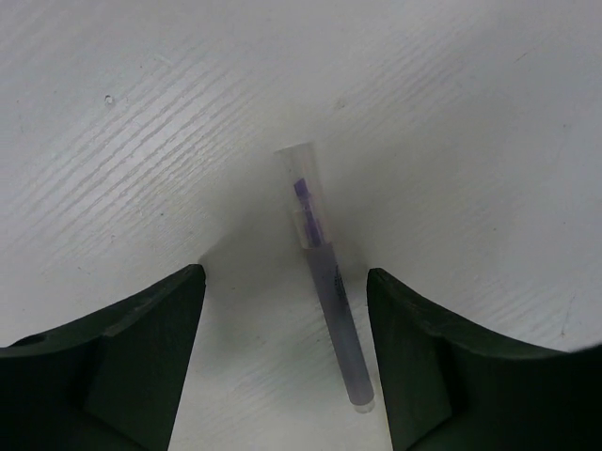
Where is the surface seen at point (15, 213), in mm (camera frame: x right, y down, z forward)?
(-106, -7, 137)

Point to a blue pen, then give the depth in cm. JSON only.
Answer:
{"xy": [324, 282], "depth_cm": 14.6}

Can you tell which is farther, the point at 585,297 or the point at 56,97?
the point at 585,297

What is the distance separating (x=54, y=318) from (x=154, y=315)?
0.081 m

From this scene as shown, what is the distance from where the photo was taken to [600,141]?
0.136m

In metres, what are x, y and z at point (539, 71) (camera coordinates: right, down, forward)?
(0.086, -0.056, 0.128)

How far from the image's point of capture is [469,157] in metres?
0.136

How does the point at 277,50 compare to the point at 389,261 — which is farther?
the point at 389,261

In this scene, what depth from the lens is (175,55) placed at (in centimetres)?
12.3

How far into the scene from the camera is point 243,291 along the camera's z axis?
148 mm

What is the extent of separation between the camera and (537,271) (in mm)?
150

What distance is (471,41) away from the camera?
12.5 centimetres

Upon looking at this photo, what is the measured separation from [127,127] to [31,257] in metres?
0.065

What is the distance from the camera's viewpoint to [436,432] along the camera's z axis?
74 millimetres

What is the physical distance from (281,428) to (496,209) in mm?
133

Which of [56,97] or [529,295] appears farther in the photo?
[529,295]

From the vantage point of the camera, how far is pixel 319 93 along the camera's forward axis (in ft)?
0.421

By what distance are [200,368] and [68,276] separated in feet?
0.215
